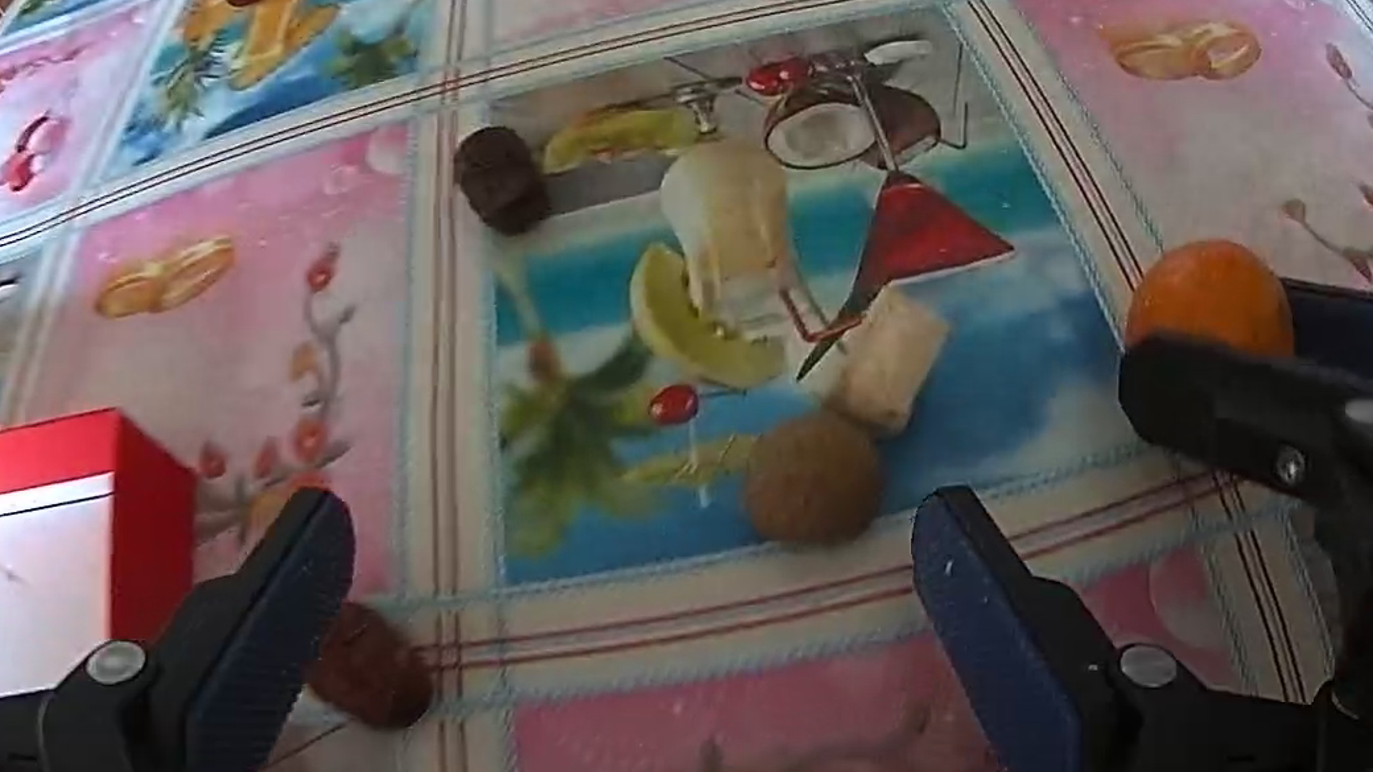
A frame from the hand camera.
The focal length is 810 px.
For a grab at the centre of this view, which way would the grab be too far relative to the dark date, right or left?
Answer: right
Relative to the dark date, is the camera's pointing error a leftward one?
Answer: no
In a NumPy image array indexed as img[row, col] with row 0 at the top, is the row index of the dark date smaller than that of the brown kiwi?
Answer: no
